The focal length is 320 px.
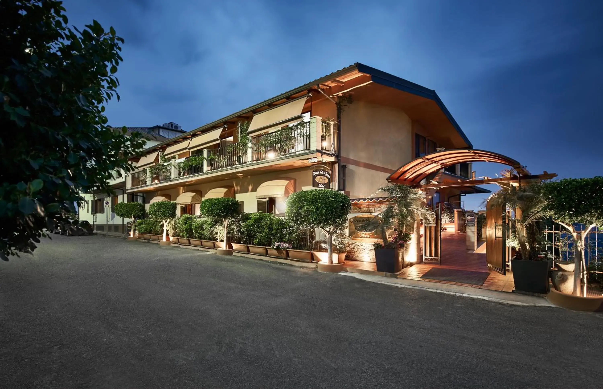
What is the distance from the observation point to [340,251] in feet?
37.7

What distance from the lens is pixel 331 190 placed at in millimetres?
10977

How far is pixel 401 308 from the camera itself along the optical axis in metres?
6.45

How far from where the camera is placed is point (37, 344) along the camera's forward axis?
459cm

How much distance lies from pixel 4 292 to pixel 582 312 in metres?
12.8

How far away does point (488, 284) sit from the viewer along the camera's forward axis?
8.37 metres

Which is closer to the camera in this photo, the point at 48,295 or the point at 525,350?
the point at 525,350

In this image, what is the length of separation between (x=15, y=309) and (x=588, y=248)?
12153 mm

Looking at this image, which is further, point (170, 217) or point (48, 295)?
point (170, 217)

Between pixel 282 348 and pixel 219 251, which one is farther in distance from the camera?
pixel 219 251

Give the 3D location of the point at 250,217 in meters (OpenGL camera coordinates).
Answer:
(-2.38, -1.09, -14.70)

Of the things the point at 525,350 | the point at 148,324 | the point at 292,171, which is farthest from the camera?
the point at 292,171

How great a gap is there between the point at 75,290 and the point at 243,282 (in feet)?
13.4

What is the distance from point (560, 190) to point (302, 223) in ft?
23.4

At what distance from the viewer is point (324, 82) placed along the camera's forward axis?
40.9ft

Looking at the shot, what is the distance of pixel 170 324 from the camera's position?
17.6 feet

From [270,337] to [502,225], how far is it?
763cm

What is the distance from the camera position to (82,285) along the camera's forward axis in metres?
8.44

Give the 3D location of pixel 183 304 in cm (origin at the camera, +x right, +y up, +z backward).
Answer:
(-245, -229, -656)

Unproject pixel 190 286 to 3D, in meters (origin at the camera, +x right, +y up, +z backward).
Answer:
(-2.89, -2.39, -8.23)

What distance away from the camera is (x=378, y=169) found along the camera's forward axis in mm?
15445

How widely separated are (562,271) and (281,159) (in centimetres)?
993

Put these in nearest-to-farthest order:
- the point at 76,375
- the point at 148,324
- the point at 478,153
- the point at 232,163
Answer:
the point at 76,375, the point at 148,324, the point at 478,153, the point at 232,163
